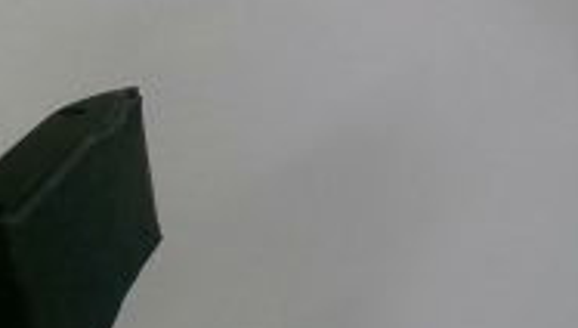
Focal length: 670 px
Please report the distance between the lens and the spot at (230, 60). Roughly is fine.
21 cm.
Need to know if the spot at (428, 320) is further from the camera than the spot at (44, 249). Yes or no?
Yes.
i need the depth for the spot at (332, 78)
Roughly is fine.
22 cm.
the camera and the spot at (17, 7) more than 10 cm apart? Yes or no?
Yes.
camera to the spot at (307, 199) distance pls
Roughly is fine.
20 cm.
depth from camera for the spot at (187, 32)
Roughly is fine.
22 cm.
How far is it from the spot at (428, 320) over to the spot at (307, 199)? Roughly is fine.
5 cm.
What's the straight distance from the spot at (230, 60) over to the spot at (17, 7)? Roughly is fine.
7 cm.
